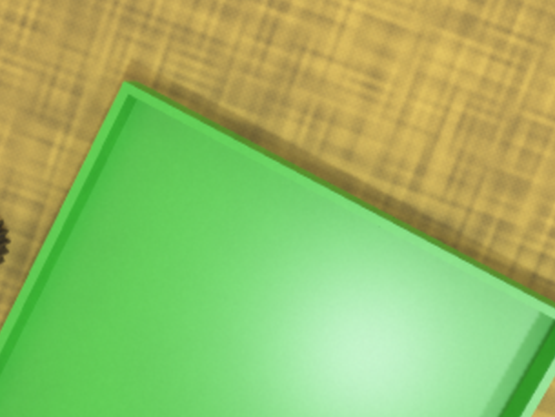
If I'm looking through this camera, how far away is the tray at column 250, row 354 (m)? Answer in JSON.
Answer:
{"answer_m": 0.388}
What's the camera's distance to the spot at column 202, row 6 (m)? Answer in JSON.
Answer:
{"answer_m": 0.371}
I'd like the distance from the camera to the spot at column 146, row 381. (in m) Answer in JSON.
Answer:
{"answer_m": 0.394}
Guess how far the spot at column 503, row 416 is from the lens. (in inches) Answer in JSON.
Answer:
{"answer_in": 15.0}
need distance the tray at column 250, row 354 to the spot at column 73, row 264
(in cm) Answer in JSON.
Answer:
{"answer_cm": 8.8}
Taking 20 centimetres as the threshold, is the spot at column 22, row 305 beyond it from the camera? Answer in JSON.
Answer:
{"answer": true}
